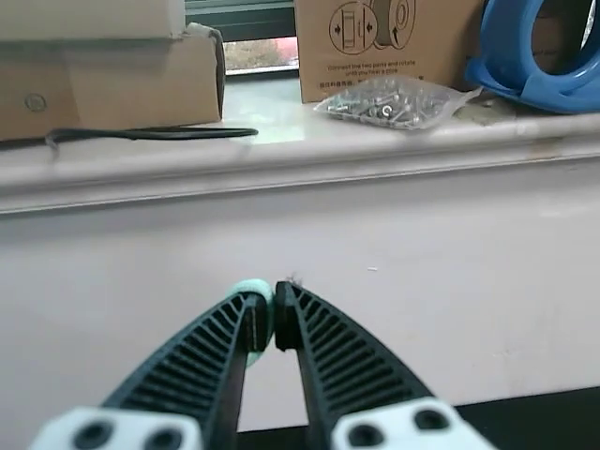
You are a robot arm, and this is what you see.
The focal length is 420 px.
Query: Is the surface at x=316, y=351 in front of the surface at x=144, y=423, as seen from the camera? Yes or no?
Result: No.
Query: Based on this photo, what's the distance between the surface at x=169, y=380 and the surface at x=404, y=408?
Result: 4.8 cm.
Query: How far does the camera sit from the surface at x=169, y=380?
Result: 9.0 cm.
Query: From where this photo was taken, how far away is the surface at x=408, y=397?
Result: 8.6 cm.
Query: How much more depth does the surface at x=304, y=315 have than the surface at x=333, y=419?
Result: 3.5 cm.
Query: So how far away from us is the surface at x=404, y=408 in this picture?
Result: 7.9 cm.
